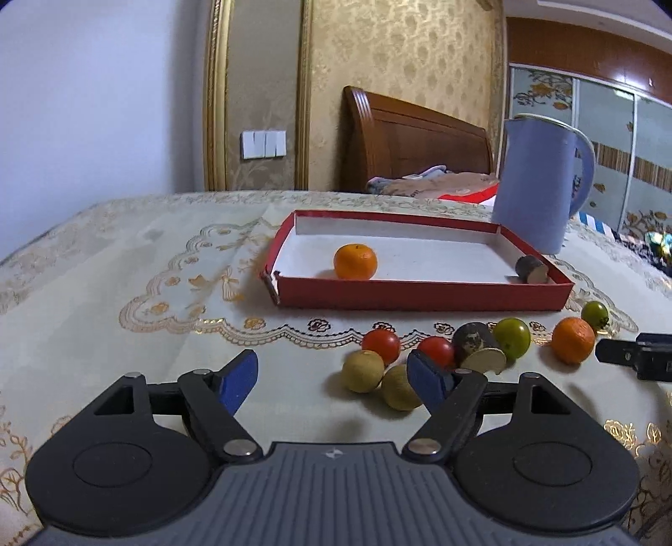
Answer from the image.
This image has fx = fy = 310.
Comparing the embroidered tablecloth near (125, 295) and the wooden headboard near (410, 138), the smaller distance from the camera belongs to the embroidered tablecloth.
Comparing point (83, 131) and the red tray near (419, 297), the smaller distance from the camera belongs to the red tray near (419, 297).
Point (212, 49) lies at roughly 71.3 cm from the camera.
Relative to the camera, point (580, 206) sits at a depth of 46.4 cm.
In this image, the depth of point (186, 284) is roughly 30.7 cm.
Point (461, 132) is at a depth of 196.6 cm.
